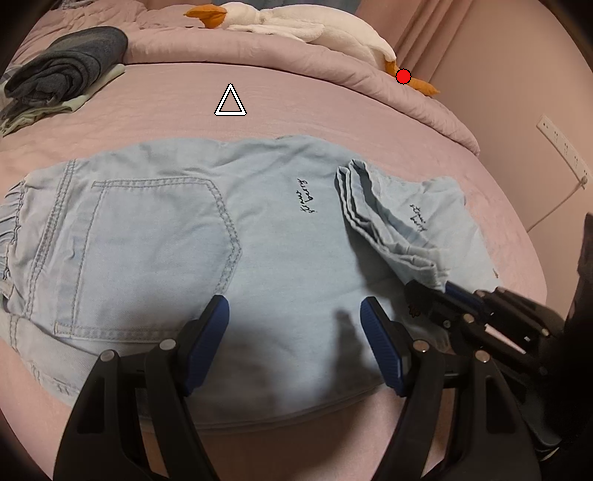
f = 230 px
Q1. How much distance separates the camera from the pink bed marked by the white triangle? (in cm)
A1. 25.7

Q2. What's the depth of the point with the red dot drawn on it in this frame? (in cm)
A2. 62.6

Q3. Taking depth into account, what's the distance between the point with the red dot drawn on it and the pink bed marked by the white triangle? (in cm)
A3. 76.0

